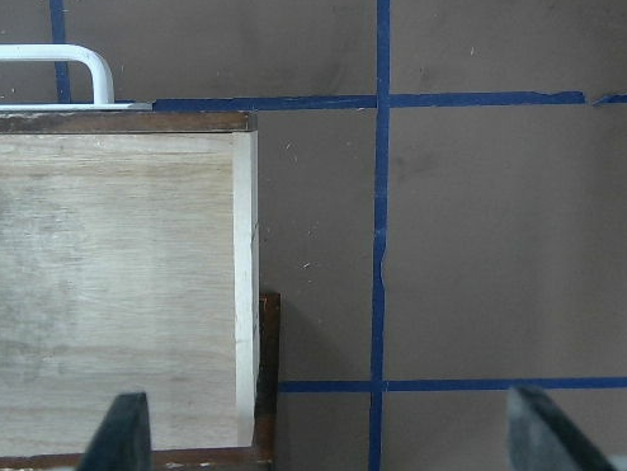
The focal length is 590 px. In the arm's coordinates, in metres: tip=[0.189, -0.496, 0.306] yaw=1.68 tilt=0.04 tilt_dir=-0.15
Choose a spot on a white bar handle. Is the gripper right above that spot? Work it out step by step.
White bar handle: at (33, 52)
Where the gripper would land: (302, 209)
Error right in the picture ≈ -0.199 m
Error up in the picture ≈ 0.125 m
Picture right, in the arm's axes = (cos(yaw), sin(yaw)) = (cos(1.68), sin(1.68)) = (-0.109, 0.994)
Picture up, in the arm's axes = (-sin(yaw), cos(yaw)) = (-0.994, -0.109)
Move = error right × picture right + error up × picture up = -0.199 × (-0.109, 0.994) + 0.125 × (-0.994, -0.109) = (-0.103, -0.211) m
Target = tip + move = (0.189, -0.496) + (-0.103, -0.211) = (0.086, -0.707) m
Distance to move = √((-0.103)² + (-0.211)²) = 0.235 m
Lined up (within 0.02 m)? 0.235 ≥ 0.02, so no
